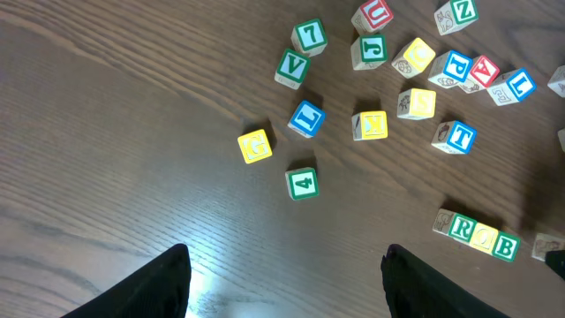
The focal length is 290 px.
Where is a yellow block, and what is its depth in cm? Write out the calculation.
Pixel: (485, 234)
Edges: (479, 250), (488, 226)
Apparent size = √((488 − 479)² + (250 − 226)²) = 26 px
True size ≈ 3.0 cm
Distance from the camera = focal length × true size ÷ apparent size = 290 × 3.0 ÷ 26 = 33.5 cm
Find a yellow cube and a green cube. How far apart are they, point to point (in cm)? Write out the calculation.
Yellow cube: pixel (253, 145), depth ≈ 30.8 cm
Green cube: pixel (301, 177), depth ≈ 31.3 cm
Difference in the image plane ≈ 6.2 cm
Depth difference = 31.3 − 30.8 = 0.5 cm
Distance = √(difference in the image plane² + depth difference²) = √(6.2² + 0.5²) = 6.2 cm
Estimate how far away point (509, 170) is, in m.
0.371
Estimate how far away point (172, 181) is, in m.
0.329
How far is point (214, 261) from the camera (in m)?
0.335
